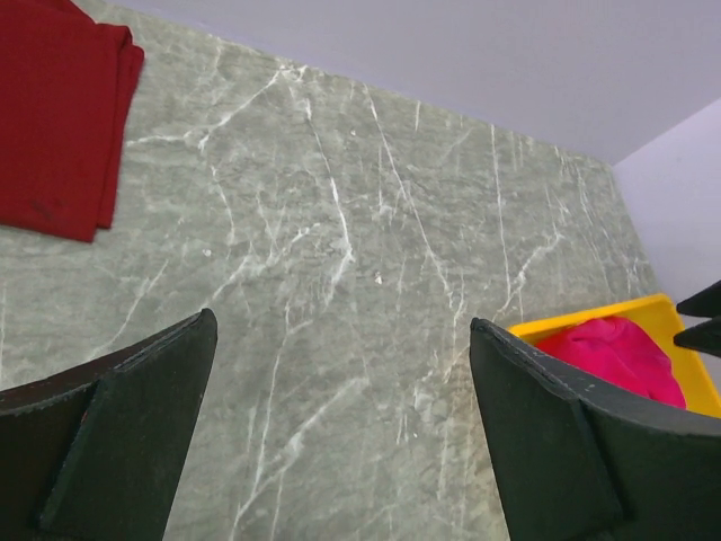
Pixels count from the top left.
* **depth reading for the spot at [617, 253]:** 0.750 m
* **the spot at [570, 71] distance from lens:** 0.641 m
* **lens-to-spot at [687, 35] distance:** 0.612 m
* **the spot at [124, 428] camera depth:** 0.093 m
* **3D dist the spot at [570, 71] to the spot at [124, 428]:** 0.734 m
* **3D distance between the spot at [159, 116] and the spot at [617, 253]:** 0.726 m
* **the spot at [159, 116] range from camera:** 0.418 m
